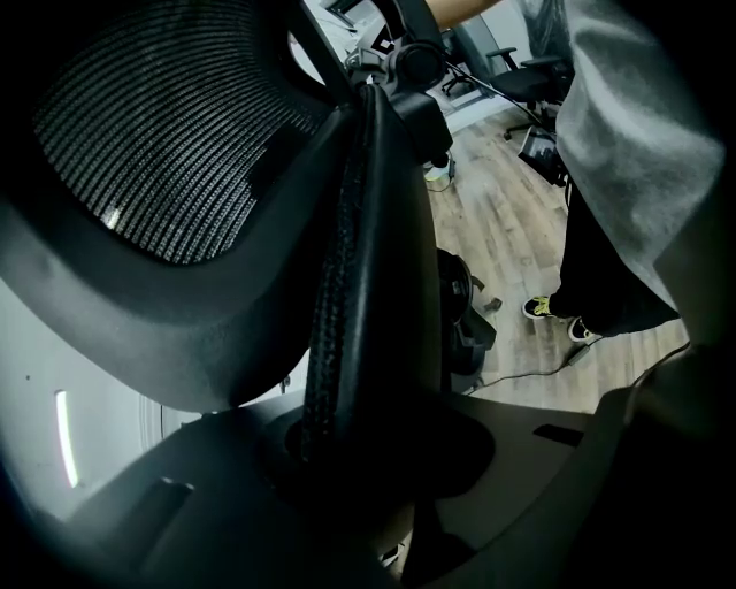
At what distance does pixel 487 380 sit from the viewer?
733 millimetres

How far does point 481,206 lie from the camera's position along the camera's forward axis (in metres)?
0.992

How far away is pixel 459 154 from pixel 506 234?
38.44 inches

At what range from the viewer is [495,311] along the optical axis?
0.809m

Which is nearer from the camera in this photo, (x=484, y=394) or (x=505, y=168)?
(x=484, y=394)

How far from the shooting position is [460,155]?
1192 mm

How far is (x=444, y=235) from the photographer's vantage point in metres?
1.144

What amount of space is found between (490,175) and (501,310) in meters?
1.015

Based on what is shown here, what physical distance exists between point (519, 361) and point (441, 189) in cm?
136.1

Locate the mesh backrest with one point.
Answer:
[173, 125]

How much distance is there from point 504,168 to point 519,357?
4.256ft

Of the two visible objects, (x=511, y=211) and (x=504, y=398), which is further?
(x=511, y=211)

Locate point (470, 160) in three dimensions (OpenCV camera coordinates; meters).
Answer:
(0.879, -1.149, 1.117)

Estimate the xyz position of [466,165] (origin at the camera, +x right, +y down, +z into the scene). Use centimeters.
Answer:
(83.4, -110.3, 113.7)

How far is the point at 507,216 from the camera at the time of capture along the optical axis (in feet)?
2.805

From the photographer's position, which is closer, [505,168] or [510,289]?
[510,289]

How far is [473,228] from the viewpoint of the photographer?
1.005m

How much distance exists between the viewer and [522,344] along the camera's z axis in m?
0.668
